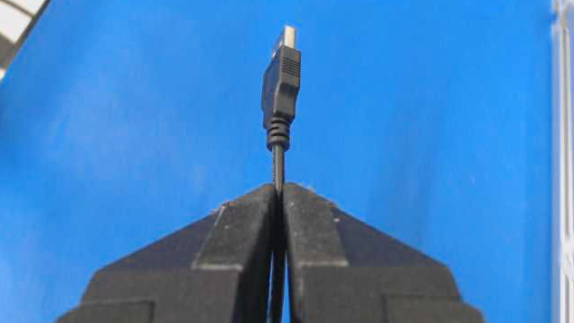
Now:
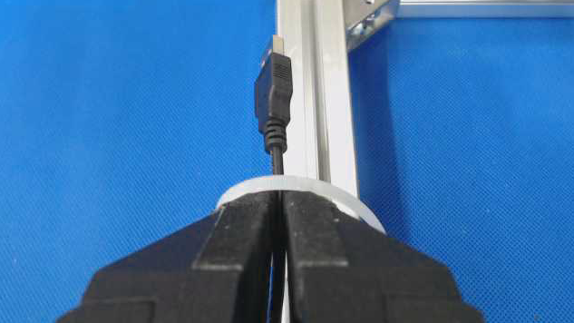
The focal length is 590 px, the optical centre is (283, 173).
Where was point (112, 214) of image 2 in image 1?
[391, 198]
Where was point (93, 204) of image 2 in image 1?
[372, 184]
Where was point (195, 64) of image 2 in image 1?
[470, 63]
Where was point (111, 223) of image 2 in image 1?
[390, 206]
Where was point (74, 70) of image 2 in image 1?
[351, 49]
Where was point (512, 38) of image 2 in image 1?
out of view
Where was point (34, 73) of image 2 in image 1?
[313, 46]
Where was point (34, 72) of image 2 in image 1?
[312, 44]
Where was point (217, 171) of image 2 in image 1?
[493, 175]
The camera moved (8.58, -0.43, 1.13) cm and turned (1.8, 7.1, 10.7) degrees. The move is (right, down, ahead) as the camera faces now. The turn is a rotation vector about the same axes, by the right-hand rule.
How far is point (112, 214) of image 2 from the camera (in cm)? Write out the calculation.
Match in image 1: (391, 198)
Lens distortion: small
Corrected for the turn = (391, 198) rotated by (-1.8, -7.1, -10.7) degrees = (322, 203)
Parallax in x = 322 - 112 = 210 px
Pixels from centre = 322 - 283 = 39 px
Depth = (focal length × move right - pixels from centre × move ahead) / parallax = (590 × 8.58 - 39 × 1.13) / 210 = (5062.2 - 44.07) / 210 = 5018.13 / 210 = 23.9 cm
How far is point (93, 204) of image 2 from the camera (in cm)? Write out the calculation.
Match in image 1: (372, 184)
Lens distortion: small
Corrected for the turn = (372, 184) rotated by (-1.8, -7.1, -10.7) degrees = (301, 192)
Parallax in x = 301 - 93 = 208 px
Pixels from centre = 301 - 283 = 18 px
Depth = (focal length × move right - pixels from centre × move ahead) / parallax = (590 × 8.58 - 18 × 1.13) / 208 = (5062.2 - 20.34) / 208 = 5041.86 / 208 = 24.2 cm
